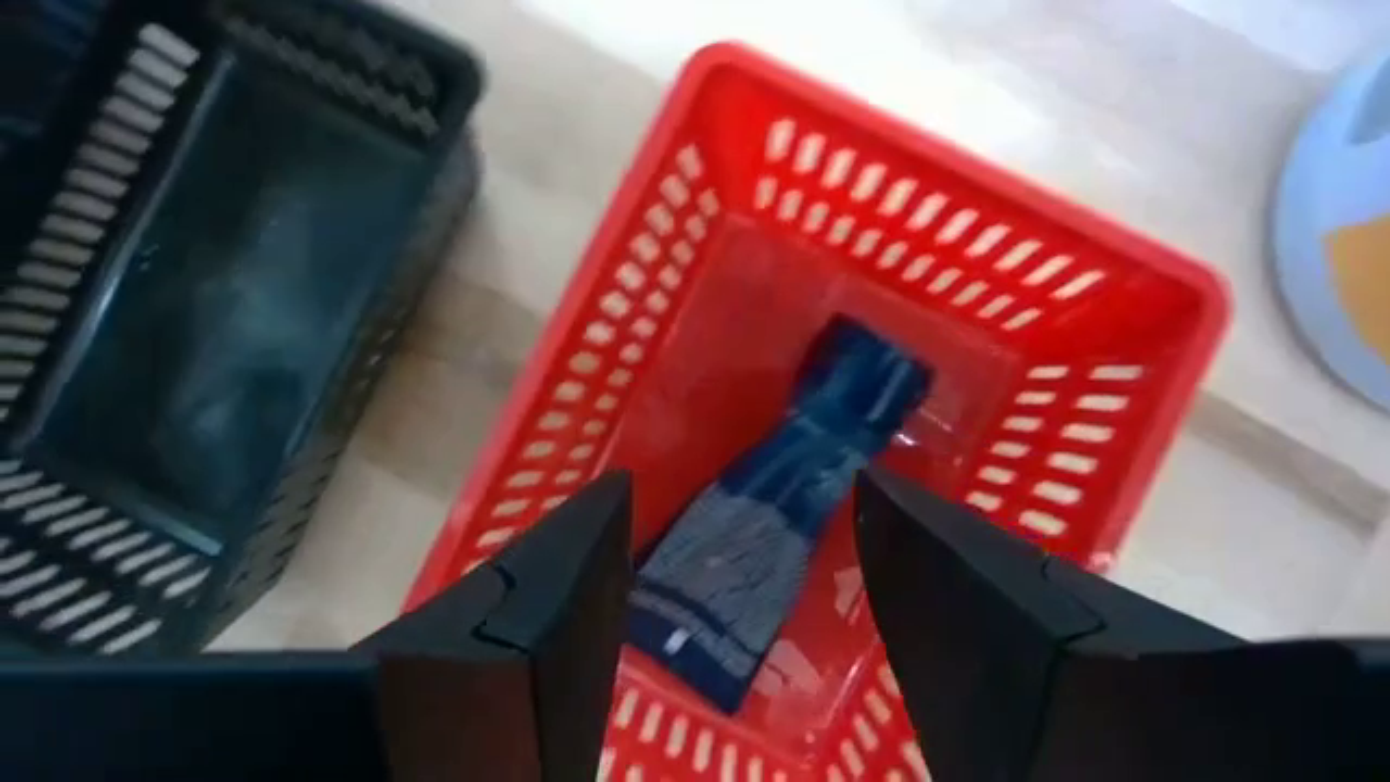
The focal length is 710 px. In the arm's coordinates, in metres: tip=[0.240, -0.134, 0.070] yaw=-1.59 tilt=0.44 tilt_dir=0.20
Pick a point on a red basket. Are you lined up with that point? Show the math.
Red basket: at (980, 177)
Spot straight below the gripper: (763, 483)
Error right in the image ≈ 0.042 m
Error up in the image ≈ 0.059 m
Image right, in the arm's axes = (cos(yaw), sin(yaw)) = (cos(-1.59), sin(-1.59)) = (-0.019, -1.000)
Image up, in the arm's axes = (-sin(yaw), cos(yaw)) = (1.000, -0.019)
Move = error right × image right + error up × image up = 0.042 × (-0.019, -1.000) + 0.059 × (1.000, -0.019) = (0.058, -0.043) m
Goal = tip + move = (0.240, -0.134) + (0.058, -0.043) = (0.298, -0.177) m
Distance to move = √(0.058² + (-0.043)²) = 0.072 m
Lined up (within 0.02 m)? 0.072 ≥ 0.02, so no
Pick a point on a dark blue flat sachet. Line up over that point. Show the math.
Dark blue flat sachet: at (785, 489)
Spot straight below the gripper: (763, 483)
Error right in the image ≈ 0.006 m
Error up in the image ≈ -0.002 m
Image right, in the arm's axes = (cos(yaw), sin(yaw)) = (cos(-1.59), sin(-1.59)) = (-0.019, -1.000)
Image up, in the arm's axes = (-sin(yaw), cos(yaw)) = (1.000, -0.019)
Move = error right × image right + error up × image up = 0.006 × (-0.019, -1.000) + (-0.002) × (1.000, -0.019) = (-0.002, -0.006) m
Goal = tip + move = (0.240, -0.134) + (-0.002, -0.006) = (0.238, -0.140) m
Distance to move = √((-0.002)² + (-0.006)²) = 0.006 m
Lined up before moving (within 0.02 m)? 0.006 < 0.02, so yes
